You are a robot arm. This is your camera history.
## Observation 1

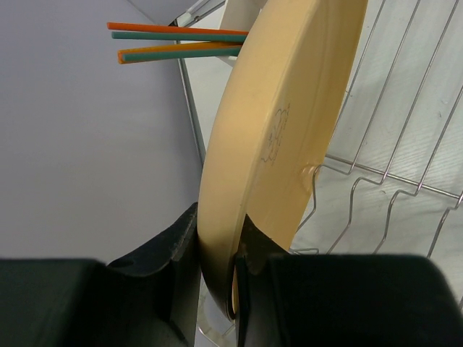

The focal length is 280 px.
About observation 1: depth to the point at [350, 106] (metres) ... 0.30
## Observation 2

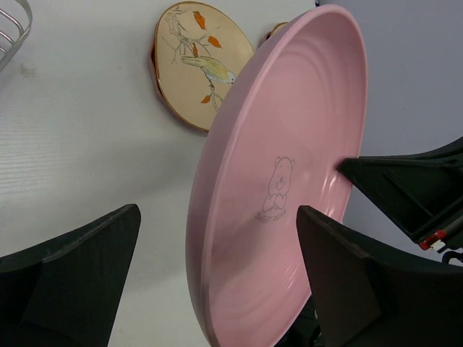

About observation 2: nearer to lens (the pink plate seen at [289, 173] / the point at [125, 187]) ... pink plate seen at [289, 173]
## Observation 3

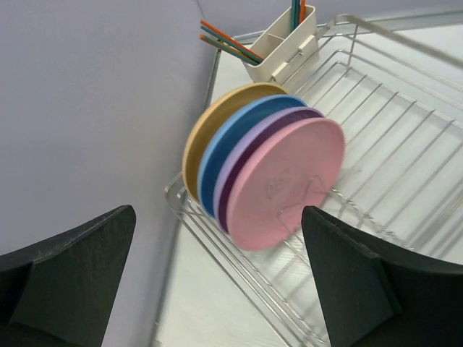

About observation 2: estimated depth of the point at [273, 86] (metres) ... 0.15
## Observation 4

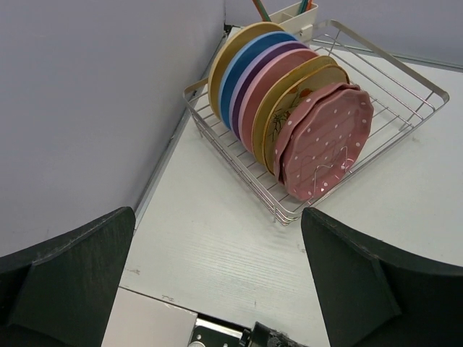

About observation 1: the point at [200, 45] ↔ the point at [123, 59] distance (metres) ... 0.06
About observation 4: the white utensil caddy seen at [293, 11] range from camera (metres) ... 0.60
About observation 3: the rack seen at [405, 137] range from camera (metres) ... 0.44
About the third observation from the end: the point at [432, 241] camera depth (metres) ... 0.21
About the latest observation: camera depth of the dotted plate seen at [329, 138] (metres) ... 0.44
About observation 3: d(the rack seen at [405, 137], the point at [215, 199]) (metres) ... 0.33
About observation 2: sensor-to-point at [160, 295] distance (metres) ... 0.40
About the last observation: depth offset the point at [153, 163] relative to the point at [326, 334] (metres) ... 0.16
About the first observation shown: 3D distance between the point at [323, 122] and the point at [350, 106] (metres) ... 0.10
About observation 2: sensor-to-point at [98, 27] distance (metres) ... 0.36
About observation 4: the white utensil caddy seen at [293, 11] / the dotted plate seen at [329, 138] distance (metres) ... 0.33
